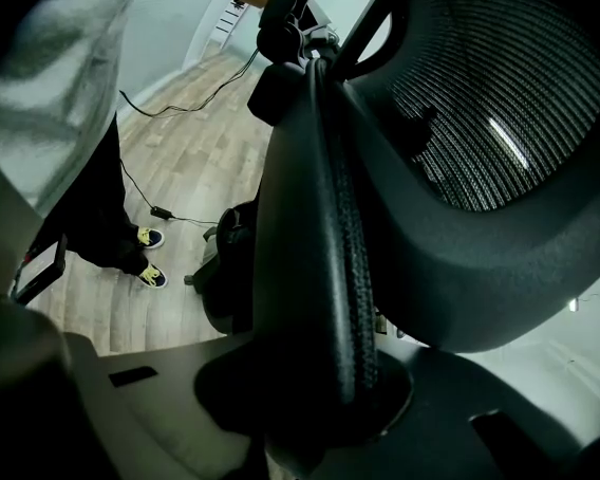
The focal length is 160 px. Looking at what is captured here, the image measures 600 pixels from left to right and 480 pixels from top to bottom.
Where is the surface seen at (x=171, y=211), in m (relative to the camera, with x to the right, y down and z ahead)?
(-0.791, -0.175, 0.831)

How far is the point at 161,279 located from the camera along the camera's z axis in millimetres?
686

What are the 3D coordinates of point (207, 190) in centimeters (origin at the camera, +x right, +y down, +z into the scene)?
(-65.1, -34.7, 101.7)

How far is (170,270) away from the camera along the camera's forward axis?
754mm

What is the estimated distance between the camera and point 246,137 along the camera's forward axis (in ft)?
4.496

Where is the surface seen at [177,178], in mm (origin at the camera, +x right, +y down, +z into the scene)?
(-823, -418, 895)

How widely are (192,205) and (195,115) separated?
907 millimetres

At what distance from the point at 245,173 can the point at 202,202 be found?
46.1cm

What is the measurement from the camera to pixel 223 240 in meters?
0.311

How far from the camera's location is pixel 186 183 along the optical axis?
0.929m

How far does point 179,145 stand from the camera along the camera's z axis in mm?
933

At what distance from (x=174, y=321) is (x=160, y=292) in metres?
0.179

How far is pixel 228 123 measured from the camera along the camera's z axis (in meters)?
1.272

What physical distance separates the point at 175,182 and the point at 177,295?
2.352 feet

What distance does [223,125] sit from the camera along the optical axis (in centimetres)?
122.9

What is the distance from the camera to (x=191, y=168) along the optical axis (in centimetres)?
97.0

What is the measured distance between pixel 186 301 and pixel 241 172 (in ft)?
3.385

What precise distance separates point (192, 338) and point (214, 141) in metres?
1.449
